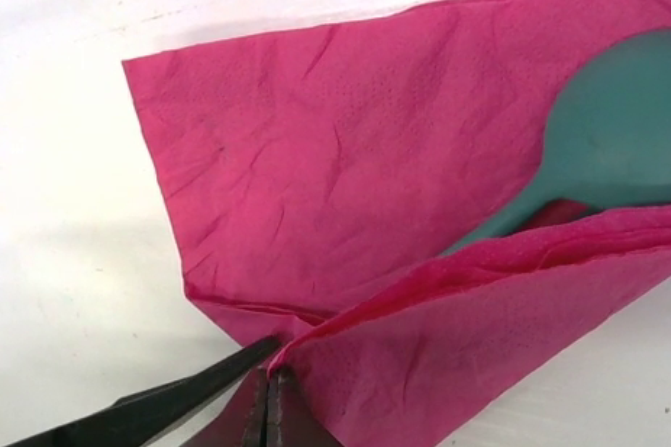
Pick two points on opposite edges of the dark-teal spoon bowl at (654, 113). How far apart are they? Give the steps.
Physical span ~ 3.5 cm
Opposite edges: (580, 70), (611, 207)
Apparent span = sqrt((611 - 580)**2 + (207 - 70)**2) = 140 px
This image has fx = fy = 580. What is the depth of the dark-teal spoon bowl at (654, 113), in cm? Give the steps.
Distance from the camera = focal length * physical span / apparent span = 580 * 3.5 / 140 = 14.5 cm
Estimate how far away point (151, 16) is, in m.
0.210
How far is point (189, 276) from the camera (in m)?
0.237
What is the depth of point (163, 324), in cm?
26.5
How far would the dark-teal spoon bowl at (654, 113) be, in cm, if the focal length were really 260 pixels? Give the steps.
Distance from the camera = focal length * physical span / apparent span = 260 * 3.5 / 140 = 6.5 cm
